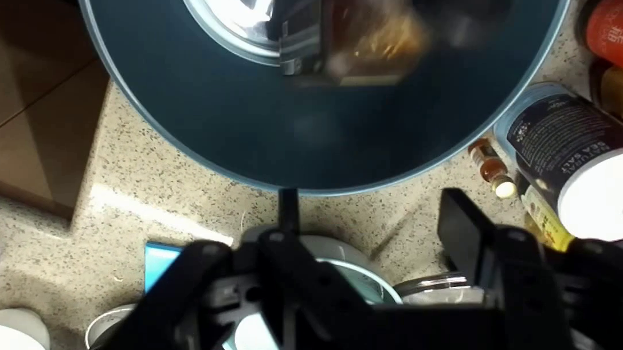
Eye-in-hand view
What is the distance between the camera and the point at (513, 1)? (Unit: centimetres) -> 28.5cm
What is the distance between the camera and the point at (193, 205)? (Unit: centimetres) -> 50.0cm
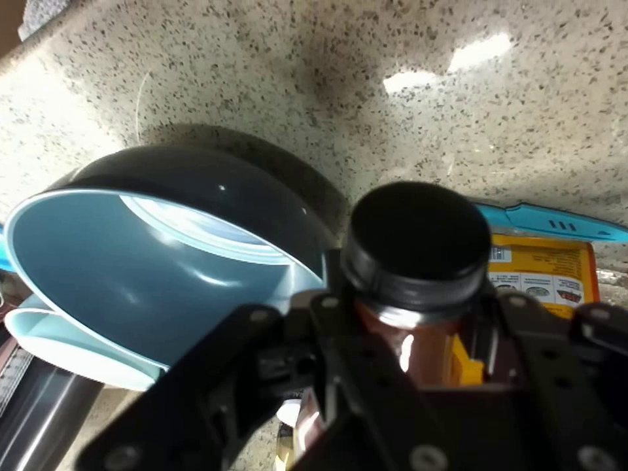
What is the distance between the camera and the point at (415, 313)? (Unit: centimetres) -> 12.8cm
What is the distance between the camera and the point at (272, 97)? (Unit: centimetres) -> 36.5cm
